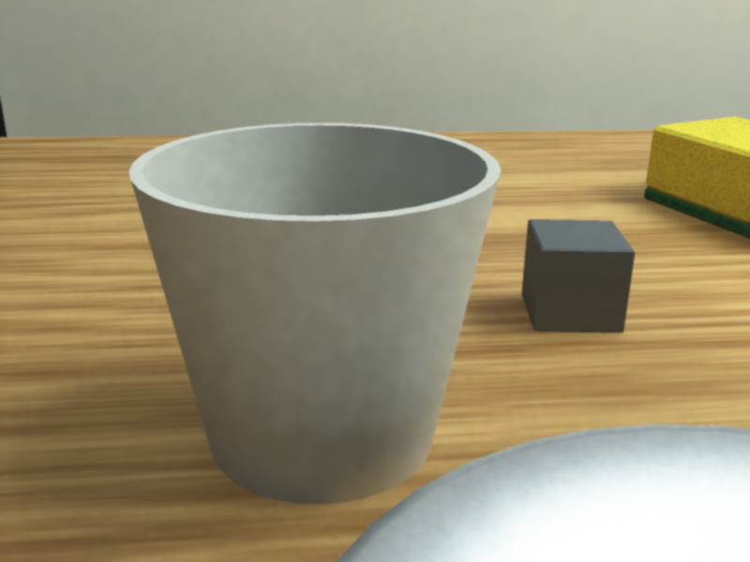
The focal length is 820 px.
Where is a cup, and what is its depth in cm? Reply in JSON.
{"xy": [317, 298], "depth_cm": 16.8}
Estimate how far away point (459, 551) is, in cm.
16.5
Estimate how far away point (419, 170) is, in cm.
23.0
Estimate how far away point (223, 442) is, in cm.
20.2
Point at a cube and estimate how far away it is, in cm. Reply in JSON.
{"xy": [577, 275], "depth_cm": 28.0}
